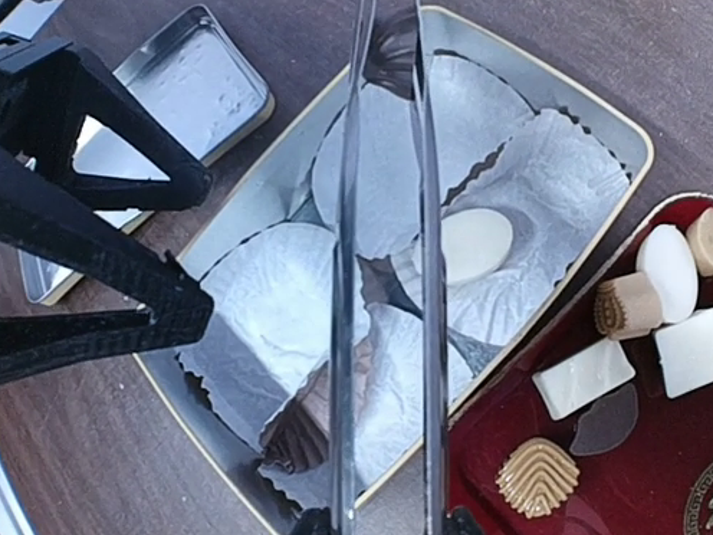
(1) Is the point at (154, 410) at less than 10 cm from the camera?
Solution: no
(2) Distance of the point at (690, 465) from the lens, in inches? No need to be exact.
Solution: Somewhere near 6 in.
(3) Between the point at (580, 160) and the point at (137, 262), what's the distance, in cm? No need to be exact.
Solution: My estimate is 16 cm.
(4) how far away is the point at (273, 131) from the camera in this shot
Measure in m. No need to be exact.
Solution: It's roughly 0.25 m from the lens.
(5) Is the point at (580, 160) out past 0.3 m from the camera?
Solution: no
